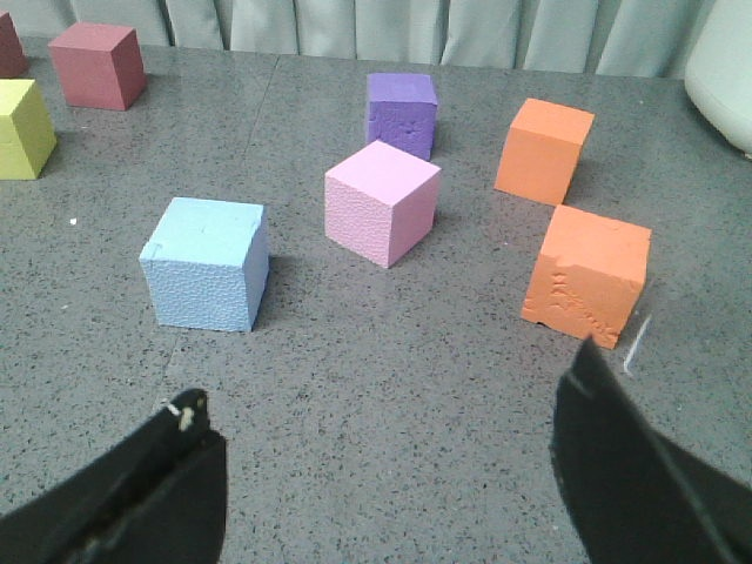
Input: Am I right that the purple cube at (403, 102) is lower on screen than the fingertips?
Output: no
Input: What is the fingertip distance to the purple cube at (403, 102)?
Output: 42.0 cm
